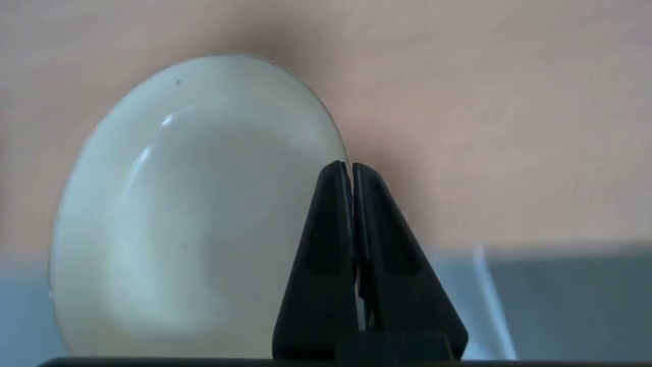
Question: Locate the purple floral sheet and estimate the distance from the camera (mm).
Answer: I don't see the purple floral sheet anywhere in the frame.

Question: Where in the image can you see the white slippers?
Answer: I can't see the white slippers here.

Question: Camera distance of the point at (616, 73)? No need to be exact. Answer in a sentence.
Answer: The z-distance from the camera to the point at (616, 73) is 169mm.

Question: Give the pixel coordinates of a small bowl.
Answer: (194, 204)

